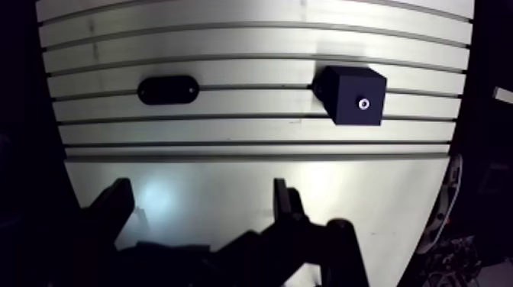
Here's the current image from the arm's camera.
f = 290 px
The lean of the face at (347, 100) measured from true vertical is 89°.
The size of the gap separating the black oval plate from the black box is 18.2 cm.
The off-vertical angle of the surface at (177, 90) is 76°.
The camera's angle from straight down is 25°.
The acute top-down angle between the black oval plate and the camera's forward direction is 89°.
